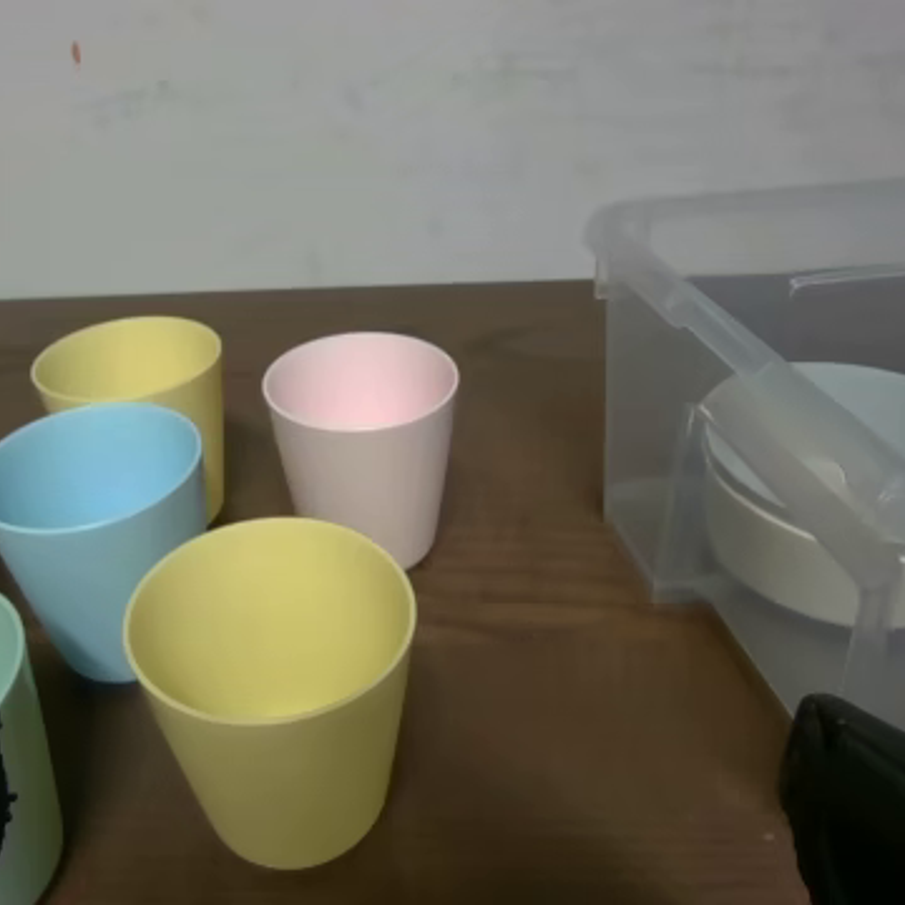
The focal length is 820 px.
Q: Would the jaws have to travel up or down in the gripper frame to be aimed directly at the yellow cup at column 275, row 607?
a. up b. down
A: b. down
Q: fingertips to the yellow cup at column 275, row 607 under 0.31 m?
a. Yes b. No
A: a. Yes
